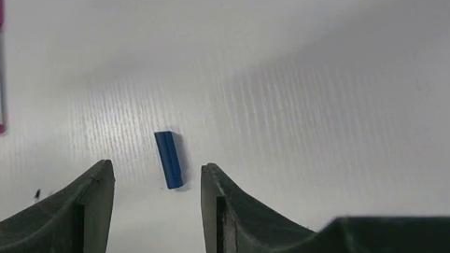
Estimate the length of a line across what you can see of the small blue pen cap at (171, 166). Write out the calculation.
True size ≈ 3.9 cm
Edges: (163, 132), (177, 187)
Size in the image = √((177 - 163)² + (187 - 132)²) = 57 px
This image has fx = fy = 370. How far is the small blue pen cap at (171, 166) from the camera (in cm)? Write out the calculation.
Depth = focal length × true size / size in the image = 370 × 3.9 / 57 = 25.3 cm
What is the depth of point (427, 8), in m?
0.21
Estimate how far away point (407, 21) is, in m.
0.21
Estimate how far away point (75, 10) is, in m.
0.31
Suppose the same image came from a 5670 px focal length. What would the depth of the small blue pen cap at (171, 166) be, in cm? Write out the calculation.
Depth = focal length × true size / size in the image = 5670 × 3.9 / 57 = 387.9 cm
